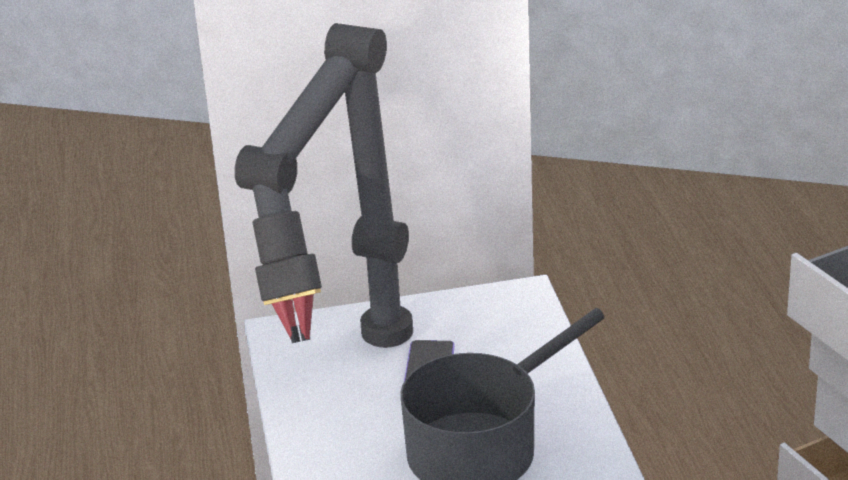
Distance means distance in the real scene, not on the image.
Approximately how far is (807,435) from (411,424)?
1.820 meters

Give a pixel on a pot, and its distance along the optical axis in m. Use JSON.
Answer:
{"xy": [475, 407], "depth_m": 2.667}

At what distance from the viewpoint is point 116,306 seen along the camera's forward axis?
468.3cm

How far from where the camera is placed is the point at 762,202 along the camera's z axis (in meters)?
4.979

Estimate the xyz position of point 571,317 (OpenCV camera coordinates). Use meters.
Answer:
(0.391, 0.205, 4.525)

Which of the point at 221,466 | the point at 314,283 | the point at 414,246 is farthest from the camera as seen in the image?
the point at 221,466

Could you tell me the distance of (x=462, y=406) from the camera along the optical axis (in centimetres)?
266.7

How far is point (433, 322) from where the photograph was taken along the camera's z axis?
114.13 inches

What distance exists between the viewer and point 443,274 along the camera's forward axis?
313.8 centimetres

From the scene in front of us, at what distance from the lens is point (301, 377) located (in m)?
2.783

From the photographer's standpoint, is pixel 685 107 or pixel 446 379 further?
pixel 685 107

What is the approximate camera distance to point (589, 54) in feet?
16.596

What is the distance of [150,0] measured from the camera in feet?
17.742

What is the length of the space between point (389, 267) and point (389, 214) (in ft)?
0.324

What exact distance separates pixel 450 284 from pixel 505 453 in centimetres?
70.4

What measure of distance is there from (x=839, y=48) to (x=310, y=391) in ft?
8.521

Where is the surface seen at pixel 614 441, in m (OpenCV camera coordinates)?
(0.290, 0.307, 2.601)

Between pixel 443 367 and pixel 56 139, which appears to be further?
pixel 56 139
